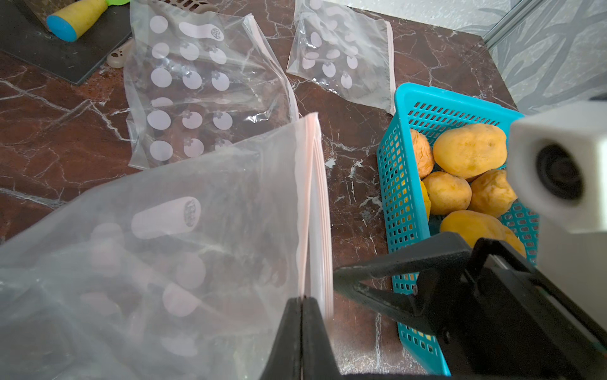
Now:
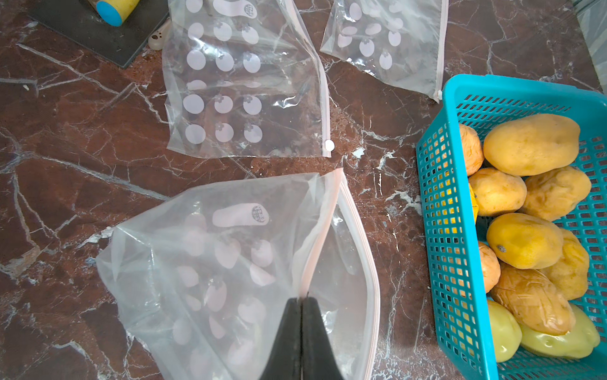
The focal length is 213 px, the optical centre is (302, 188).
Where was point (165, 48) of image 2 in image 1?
[127, 65]
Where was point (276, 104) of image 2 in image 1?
[247, 119]
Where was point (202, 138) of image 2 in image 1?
[169, 155]
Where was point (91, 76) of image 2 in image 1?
[36, 93]
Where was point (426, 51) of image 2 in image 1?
[380, 74]
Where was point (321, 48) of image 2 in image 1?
[288, 70]
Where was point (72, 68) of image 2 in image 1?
[11, 84]
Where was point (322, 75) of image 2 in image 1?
[291, 92]
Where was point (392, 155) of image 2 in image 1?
[360, 164]
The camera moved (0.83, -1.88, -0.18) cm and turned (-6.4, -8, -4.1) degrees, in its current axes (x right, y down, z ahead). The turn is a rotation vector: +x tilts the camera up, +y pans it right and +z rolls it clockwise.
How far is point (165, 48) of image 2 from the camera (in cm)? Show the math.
In image 1: (127, 65)
Lens distortion: small, but non-square pixels can throw off triangulation
Estimated depth ≈ 28.8 cm
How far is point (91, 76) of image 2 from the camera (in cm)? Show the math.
In image 1: (36, 93)
Lens distortion: small, but non-square pixels can throw off triangulation
Estimated depth ≈ 28.6 cm
